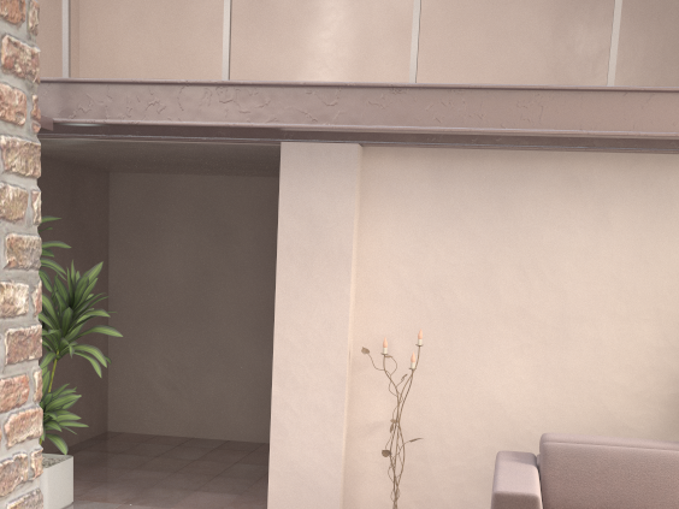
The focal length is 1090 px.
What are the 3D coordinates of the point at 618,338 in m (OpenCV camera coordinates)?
(1.44, 0.44, 5.72)

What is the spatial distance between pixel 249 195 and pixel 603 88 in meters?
3.94

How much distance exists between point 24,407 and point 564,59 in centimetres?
620

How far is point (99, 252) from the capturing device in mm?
8491

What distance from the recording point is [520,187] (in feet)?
19.1

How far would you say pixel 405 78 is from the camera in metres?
7.75

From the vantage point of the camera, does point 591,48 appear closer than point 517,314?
No

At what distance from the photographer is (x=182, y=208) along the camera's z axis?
8.60m

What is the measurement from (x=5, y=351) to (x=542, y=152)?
14.2 feet

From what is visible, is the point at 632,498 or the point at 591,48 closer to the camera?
the point at 632,498

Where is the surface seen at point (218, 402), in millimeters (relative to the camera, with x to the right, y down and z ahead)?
(-953, 1154, 8542)

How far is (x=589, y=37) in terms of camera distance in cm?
756

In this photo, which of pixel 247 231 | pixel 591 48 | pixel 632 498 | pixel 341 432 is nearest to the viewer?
pixel 632 498

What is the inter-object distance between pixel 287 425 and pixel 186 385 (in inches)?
115

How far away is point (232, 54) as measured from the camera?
7934 mm

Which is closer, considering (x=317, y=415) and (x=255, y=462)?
(x=317, y=415)

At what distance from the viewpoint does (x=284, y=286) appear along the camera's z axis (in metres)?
5.82

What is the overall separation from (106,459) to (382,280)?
2.75m

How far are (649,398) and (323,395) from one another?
170cm

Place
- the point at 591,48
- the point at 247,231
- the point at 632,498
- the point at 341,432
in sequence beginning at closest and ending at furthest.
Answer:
the point at 632,498
the point at 341,432
the point at 591,48
the point at 247,231

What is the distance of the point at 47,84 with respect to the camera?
5.48 metres

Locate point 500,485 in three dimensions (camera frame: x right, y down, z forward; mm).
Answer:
(646, 915, 4302)

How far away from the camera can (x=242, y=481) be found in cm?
694
